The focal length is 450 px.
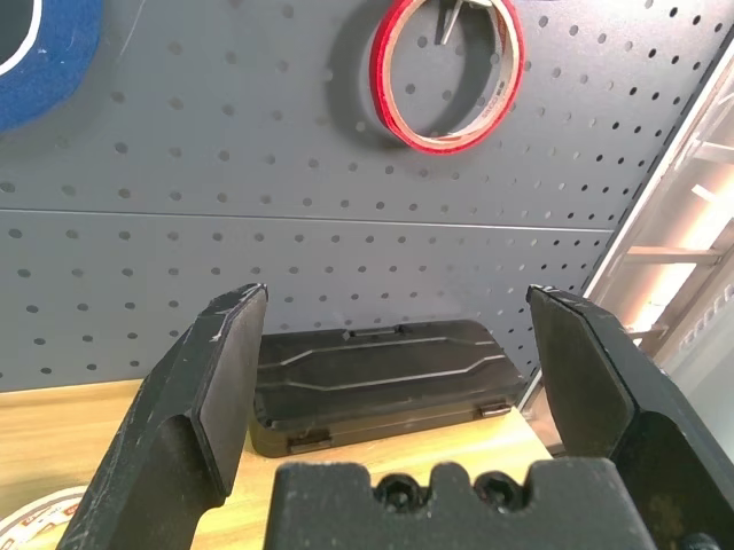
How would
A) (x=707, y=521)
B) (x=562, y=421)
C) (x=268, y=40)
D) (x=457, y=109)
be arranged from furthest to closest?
(x=457, y=109), (x=268, y=40), (x=562, y=421), (x=707, y=521)

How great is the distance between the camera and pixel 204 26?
198 mm

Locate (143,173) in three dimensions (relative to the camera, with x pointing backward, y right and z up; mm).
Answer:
(-221, -107, 48)

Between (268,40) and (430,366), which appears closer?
(268,40)

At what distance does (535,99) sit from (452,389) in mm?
190

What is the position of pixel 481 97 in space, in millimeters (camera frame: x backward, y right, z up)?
(-265, 70, 102)

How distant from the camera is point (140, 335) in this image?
26.9cm

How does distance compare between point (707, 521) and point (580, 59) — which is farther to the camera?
point (580, 59)

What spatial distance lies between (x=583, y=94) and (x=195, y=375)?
29.7cm

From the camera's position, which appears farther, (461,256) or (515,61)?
(461,256)

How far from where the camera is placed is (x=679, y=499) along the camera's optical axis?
69 millimetres

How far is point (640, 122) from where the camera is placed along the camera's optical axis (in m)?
0.315

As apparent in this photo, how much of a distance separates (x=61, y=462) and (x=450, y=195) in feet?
0.885

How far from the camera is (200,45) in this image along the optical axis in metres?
0.201

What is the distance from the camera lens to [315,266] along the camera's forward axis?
285 millimetres

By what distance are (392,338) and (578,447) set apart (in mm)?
230

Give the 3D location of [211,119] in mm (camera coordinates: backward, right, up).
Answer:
(-219, -73, 74)

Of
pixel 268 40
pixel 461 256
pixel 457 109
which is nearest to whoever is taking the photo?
pixel 268 40

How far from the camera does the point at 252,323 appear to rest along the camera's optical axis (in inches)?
4.43

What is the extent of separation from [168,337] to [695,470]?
0.269 metres

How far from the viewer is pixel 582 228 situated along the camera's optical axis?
1.160ft

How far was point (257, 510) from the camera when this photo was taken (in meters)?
0.235

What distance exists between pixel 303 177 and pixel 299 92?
1.78 inches
